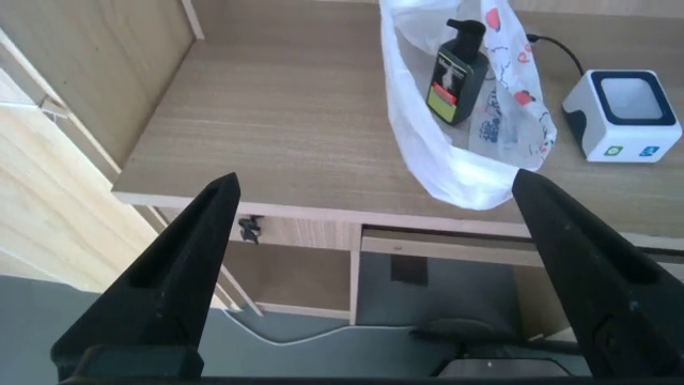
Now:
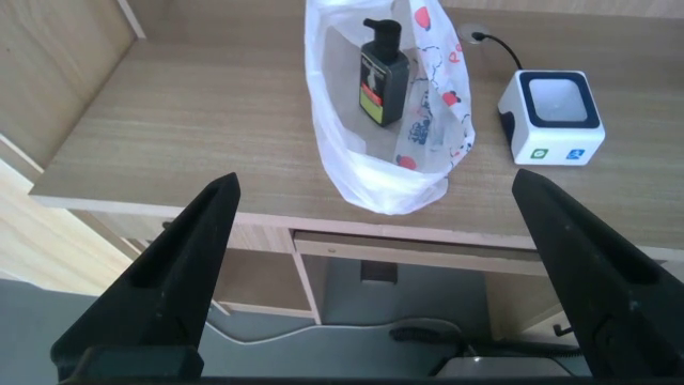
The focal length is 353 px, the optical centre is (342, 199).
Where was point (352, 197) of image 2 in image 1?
[438, 192]
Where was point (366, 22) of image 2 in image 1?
[449, 23]
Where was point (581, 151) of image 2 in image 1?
[656, 148]
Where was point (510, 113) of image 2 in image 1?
[580, 112]
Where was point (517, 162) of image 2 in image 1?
[590, 159]
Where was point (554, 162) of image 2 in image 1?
[626, 159]
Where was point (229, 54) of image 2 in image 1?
[288, 54]
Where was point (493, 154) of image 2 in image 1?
[564, 152]
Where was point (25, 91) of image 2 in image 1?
[107, 90]
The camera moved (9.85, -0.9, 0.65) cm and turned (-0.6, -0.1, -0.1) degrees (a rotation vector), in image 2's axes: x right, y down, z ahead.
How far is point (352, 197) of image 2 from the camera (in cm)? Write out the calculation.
Same point in image 1: (438, 192)
Lens distortion: small
Corrected for the turn = (438, 192) rotated by (0.6, 0.1, 0.1) degrees = (439, 188)
Disparity in x = 439 - 352 = 87 px
Pixels from centre = 439 - 342 = 97 px
Depth = (focal length · move right - pixels from centre · move ahead) / disparity = (353 · 9.85 - 97 · 0.65) / 87 = (3477.05 - 63.05) / 87 = 3414 / 87 = 39.2 cm
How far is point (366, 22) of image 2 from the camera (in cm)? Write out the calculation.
Same point in image 1: (449, 23)
Lens distortion: small
Corrected for the turn = (449, 23) rotated by (0.6, 0.1, 0.1) degrees = (451, 18)
Disparity in x = 451 - 366 = 85 px
Pixels from centre = 451 - 342 = 109 px
Depth = (focal length · move right - pixels from centre · move ahead) / disparity = (353 · 9.85 - 109 · 0.65) / 85 = (3477.05 - 70.85) / 85 = 3406.2 / 85 = 40.1 cm
